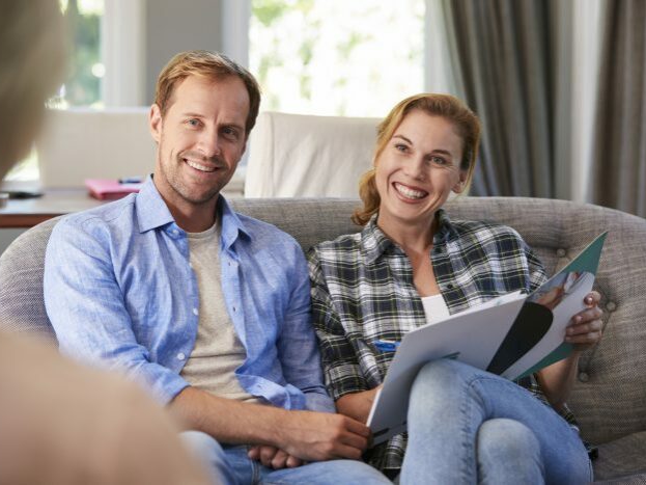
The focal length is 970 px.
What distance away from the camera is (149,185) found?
1919 millimetres

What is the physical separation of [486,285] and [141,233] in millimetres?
736

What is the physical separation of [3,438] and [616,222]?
2.10m

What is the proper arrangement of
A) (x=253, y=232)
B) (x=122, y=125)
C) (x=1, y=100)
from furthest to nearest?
(x=122, y=125)
(x=253, y=232)
(x=1, y=100)

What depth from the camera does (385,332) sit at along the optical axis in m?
1.96

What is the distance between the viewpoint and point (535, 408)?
5.62ft

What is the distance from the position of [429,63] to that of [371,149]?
211 centimetres

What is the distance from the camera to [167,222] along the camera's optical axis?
1.85m

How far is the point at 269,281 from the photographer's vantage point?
1918mm

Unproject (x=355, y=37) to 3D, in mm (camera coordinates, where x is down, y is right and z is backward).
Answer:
(-1060, 167, -5010)

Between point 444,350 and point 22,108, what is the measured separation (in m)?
1.35

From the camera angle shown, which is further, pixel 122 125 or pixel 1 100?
pixel 122 125

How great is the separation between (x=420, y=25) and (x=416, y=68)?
22cm

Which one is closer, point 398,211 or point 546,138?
point 398,211

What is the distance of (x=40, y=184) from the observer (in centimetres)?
360

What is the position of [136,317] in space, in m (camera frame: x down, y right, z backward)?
(0.14, -0.34, -1.77)

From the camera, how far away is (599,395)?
211 centimetres

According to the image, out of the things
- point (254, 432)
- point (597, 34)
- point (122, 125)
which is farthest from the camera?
point (597, 34)

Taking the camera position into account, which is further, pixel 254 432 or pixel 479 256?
pixel 479 256

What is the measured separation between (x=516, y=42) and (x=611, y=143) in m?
0.78

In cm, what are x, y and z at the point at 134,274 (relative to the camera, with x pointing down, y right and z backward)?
(6, -35, -178)

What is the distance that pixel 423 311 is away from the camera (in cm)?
202

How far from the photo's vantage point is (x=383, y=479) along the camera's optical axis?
1.65 m
